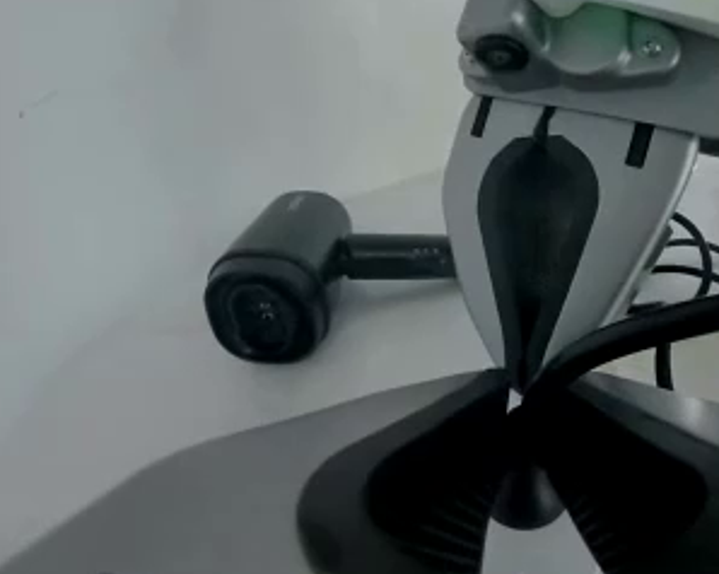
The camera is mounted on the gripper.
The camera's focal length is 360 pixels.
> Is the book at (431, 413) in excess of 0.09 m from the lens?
can't see any book
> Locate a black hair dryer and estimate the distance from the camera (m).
(281, 283), 0.200 m
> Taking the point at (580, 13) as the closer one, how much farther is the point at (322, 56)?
approximately 0.316 m
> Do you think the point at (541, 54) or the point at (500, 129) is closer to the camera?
the point at (541, 54)
